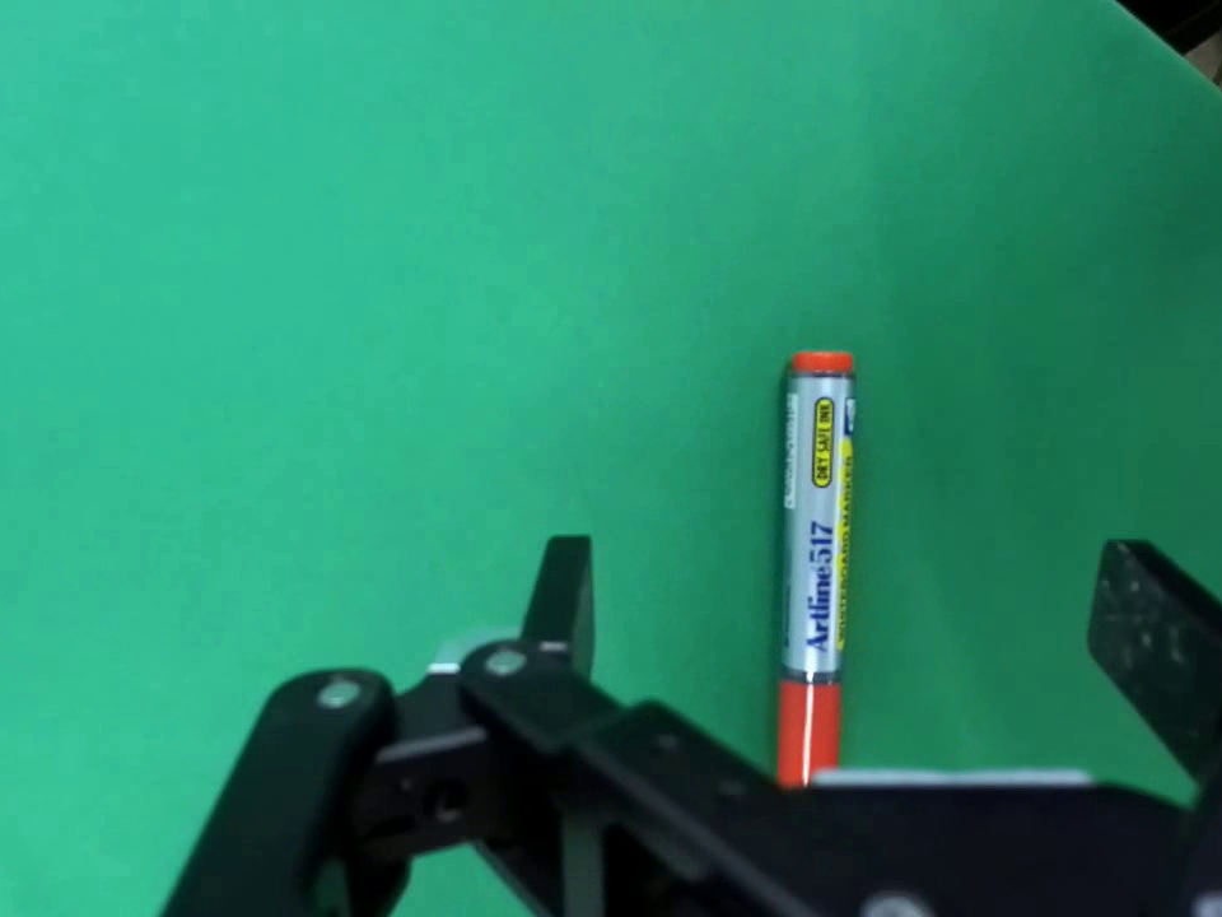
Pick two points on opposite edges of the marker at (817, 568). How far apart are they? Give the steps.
Real size ≈ 1.7 cm
Edge pixels: (782, 568), (845, 569)
Apparent size = √((845 - 782)² + (569 - 568)²) = 63 px
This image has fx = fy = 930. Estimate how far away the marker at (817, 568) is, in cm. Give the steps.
Depth = focal length × real size / apparent size = 930 × 1.7 / 63 = 25.1 cm
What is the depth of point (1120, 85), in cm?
26.9
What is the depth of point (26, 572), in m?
0.260
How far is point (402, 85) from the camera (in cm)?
25.7
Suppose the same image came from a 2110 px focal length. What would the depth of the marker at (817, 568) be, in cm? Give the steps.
Depth = focal length × real size / apparent size = 2110 × 1.7 / 63 = 56.9 cm
